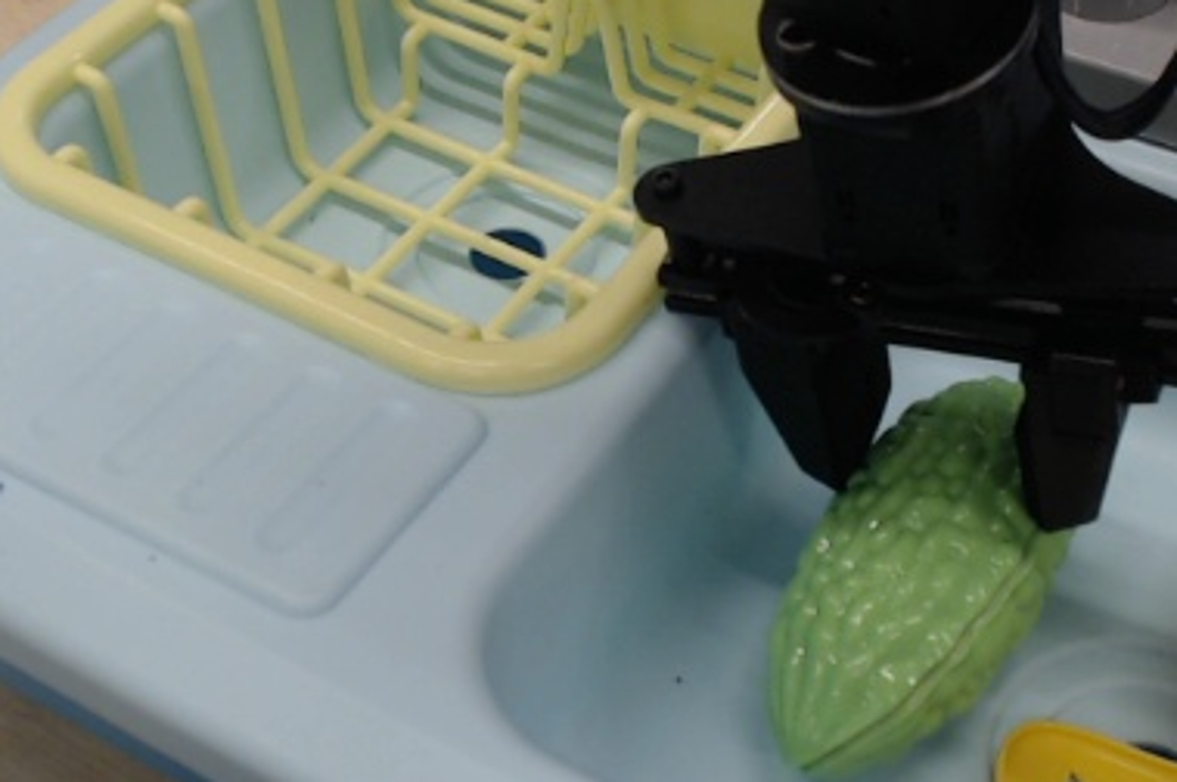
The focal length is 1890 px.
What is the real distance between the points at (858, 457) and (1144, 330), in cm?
7.2
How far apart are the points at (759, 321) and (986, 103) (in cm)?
6.5
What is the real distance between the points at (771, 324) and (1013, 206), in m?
0.05
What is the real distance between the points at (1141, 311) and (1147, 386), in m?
0.02
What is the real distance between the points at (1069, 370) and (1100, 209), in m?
0.03
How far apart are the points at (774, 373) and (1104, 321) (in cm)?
5.9
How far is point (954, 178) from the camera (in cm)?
27.9
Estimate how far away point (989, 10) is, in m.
0.27
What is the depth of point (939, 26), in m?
0.26
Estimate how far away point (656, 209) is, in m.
0.32
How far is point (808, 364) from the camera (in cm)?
32.4
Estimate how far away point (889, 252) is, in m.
0.30
